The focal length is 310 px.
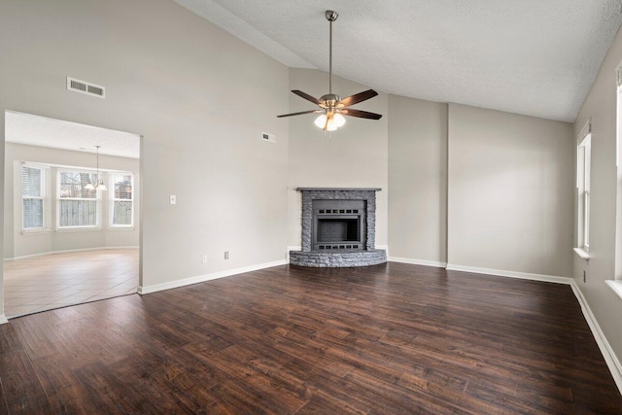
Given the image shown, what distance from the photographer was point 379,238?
657 centimetres

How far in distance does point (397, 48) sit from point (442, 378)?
3634mm

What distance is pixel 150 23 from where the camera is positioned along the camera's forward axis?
408 centimetres

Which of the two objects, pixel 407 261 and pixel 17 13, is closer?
pixel 17 13

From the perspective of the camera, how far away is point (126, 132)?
3.91m

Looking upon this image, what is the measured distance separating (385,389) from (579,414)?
1.10m

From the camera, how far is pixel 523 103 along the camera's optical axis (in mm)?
4391

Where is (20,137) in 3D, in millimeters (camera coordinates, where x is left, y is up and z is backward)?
(5983, 1443, -6309)

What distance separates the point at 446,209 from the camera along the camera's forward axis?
5902 millimetres

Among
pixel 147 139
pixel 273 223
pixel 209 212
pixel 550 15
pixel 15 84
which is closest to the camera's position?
pixel 550 15

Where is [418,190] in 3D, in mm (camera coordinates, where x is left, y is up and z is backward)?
(-2193, 337, -6246)

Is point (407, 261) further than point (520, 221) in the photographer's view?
Yes

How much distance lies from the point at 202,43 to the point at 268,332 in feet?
14.2

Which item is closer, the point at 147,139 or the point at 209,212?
the point at 147,139

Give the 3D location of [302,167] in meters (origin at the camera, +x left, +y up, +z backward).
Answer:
(0.17, 0.83, -6.36)

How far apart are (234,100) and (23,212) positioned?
5931 millimetres

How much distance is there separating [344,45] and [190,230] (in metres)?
3.55

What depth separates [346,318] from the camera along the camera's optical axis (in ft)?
10.7

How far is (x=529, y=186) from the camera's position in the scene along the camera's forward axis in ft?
16.5

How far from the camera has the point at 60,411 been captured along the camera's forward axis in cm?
177

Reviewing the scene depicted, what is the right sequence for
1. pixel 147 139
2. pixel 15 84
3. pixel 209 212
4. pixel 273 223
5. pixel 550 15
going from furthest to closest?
pixel 273 223 → pixel 209 212 → pixel 147 139 → pixel 15 84 → pixel 550 15

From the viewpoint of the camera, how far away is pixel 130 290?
432 cm

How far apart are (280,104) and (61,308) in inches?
187
